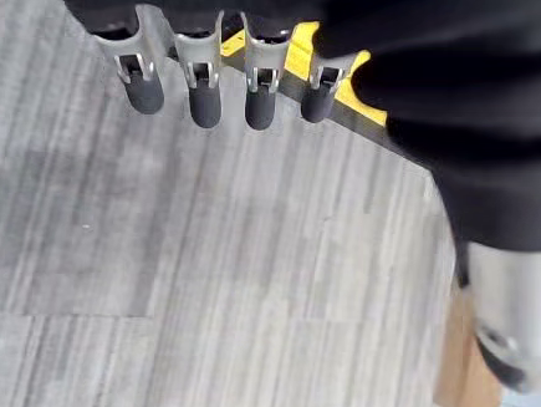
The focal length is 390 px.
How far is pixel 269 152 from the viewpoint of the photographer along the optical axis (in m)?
0.752

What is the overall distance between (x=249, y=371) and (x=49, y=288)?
418 mm

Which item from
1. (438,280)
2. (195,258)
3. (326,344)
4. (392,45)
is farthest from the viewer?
(438,280)

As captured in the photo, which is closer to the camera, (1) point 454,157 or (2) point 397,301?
(1) point 454,157

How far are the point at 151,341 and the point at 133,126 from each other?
354 millimetres

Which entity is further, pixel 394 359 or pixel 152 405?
pixel 394 359

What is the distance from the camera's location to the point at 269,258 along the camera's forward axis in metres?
0.779

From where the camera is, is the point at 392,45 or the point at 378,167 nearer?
the point at 392,45

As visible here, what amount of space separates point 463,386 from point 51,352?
128.4 cm

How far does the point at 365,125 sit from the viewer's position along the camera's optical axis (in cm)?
91.5

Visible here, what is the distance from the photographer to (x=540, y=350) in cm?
10.5

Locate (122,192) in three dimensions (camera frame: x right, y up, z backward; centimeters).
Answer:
(-23.1, 1.7, -59.4)

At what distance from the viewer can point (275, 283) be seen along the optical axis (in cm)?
79.5

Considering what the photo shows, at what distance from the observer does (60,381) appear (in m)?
0.563

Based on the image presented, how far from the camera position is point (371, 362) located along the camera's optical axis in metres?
1.035

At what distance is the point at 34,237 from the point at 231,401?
48.0cm

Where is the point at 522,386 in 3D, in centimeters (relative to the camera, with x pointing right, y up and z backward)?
(7.6, -5.5, -12.2)

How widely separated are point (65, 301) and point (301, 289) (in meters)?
0.466

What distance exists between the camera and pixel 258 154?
2.415 feet

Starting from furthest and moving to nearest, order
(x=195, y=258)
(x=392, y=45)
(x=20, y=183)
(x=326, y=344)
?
(x=326, y=344)
(x=195, y=258)
(x=20, y=183)
(x=392, y=45)

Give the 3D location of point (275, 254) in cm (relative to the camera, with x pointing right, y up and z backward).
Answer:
(0.9, -10.3, -78.8)

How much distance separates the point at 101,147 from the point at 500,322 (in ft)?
1.883

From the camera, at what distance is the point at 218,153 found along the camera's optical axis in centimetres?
68.3
